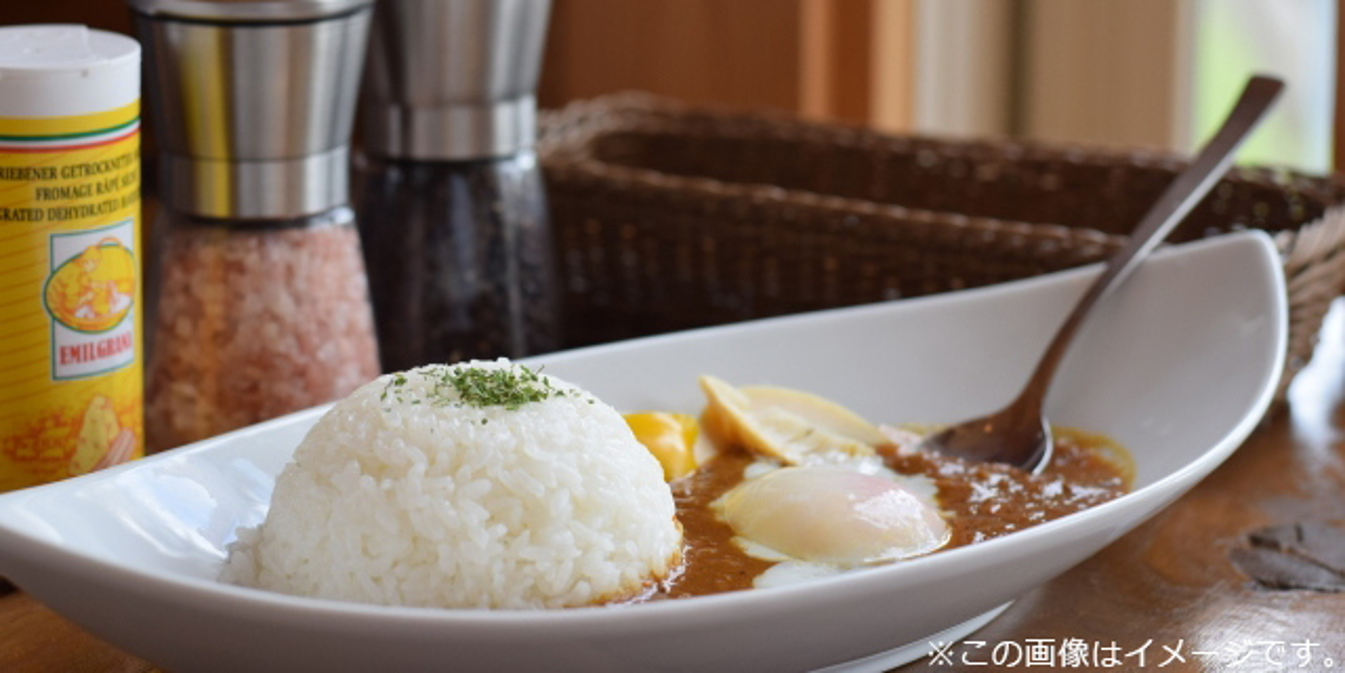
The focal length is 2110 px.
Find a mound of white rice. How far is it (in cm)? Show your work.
Location: (463, 503)
Edge pixels: (240, 533), (669, 495)
Apparent size = sqrt((669 - 240)^2 + (533 - 495)^2) = 431 px
Physical size: about 10.4 cm
Depth = focal length * physical size / apparent size = 2110 * 10.4 / 431 = 50.9 cm
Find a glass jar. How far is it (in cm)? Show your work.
Location: (255, 322)
Edge pixels: (146, 411), (358, 236)
Apparent size = sqrt((358 - 146)^2 + (411 - 236)^2) = 275 px
Physical size: about 7.8 cm
Depth = focal length * physical size / apparent size = 2110 * 7.8 / 275 = 59.8 cm
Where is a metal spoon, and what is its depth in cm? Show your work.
Location: (1161, 219)
Edge pixels: (976, 459), (1274, 80)
Apparent size = sqrt((1274 - 976)^2 + (459 - 80)^2) = 482 px
Physical size: about 14.8 cm
Depth = focal length * physical size / apparent size = 2110 * 14.8 / 482 = 64.8 cm
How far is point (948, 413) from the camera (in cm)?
65.5
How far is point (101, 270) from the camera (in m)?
0.548
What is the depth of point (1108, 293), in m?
0.667
